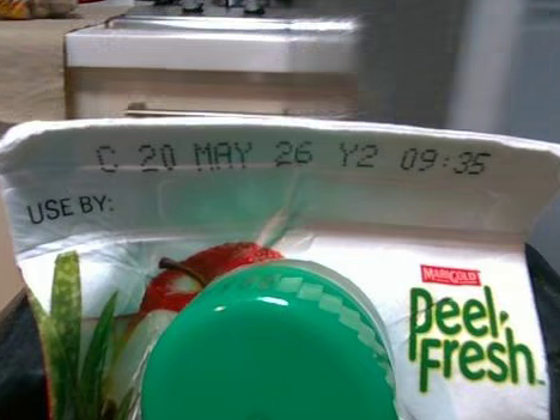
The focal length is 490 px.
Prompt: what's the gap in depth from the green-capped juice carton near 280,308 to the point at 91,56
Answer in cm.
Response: Approximately 45.0 centimetres.

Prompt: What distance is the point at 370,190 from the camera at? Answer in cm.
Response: Approximately 6.9 centimetres.

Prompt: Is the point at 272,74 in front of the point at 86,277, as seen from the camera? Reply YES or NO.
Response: NO.

